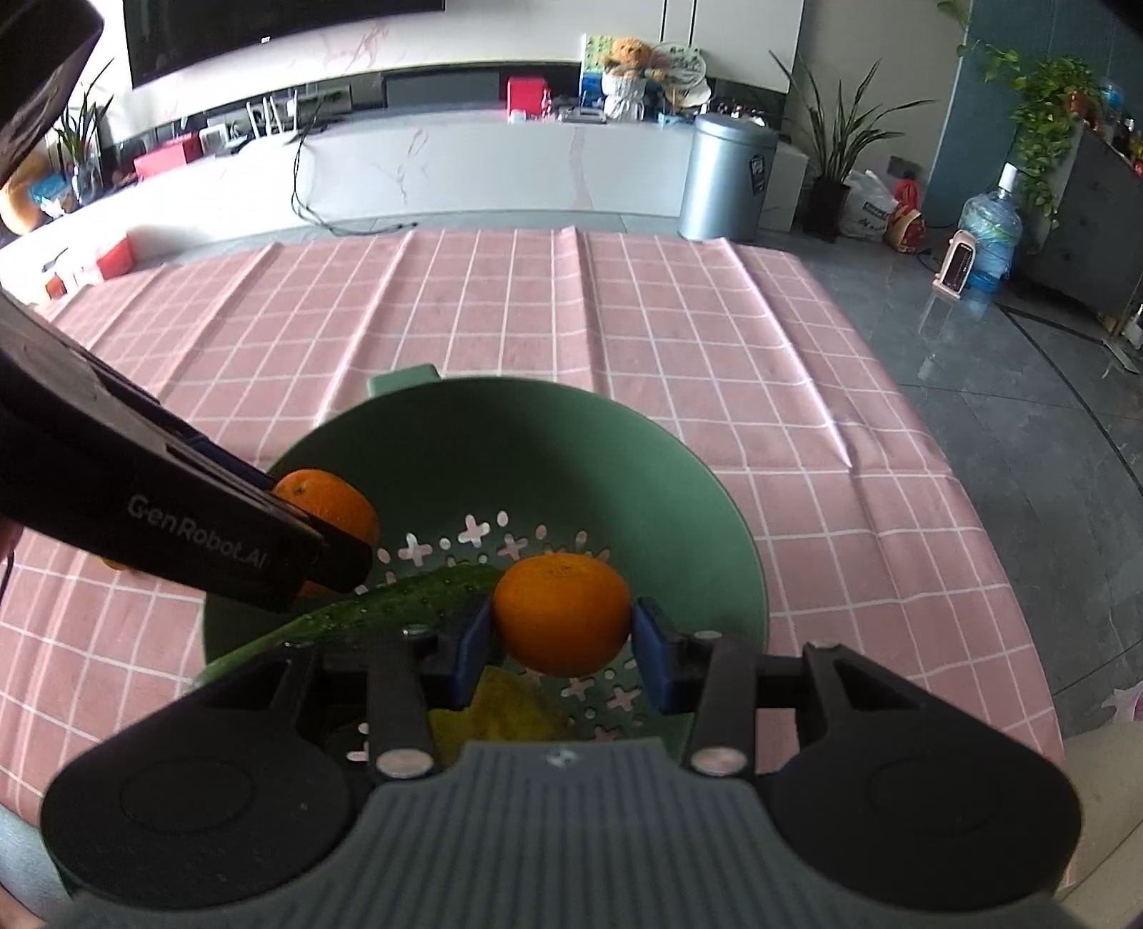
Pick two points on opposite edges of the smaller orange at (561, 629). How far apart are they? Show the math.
Physical size ≈ 3.2 cm
Opposite edges: (561, 553), (561, 676)
Size in pixels = 676 − 553 = 123 px
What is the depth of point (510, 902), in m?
0.036
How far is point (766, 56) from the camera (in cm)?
133.0
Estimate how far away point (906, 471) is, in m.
0.323
